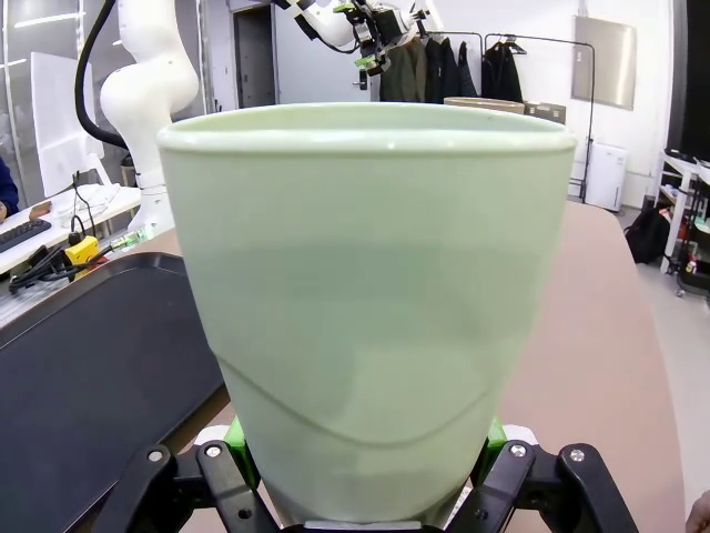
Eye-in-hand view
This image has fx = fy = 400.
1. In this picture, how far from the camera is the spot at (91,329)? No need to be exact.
0.31 m
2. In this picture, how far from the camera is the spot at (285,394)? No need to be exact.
0.07 m
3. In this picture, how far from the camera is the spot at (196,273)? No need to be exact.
0.06 m
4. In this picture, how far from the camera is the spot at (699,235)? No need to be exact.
1.75 m
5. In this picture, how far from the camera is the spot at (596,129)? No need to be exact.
2.99 m
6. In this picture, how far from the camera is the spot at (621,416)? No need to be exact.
0.21 m
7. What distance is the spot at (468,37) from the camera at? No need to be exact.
3.07 m
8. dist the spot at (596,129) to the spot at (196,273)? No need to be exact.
3.89 m
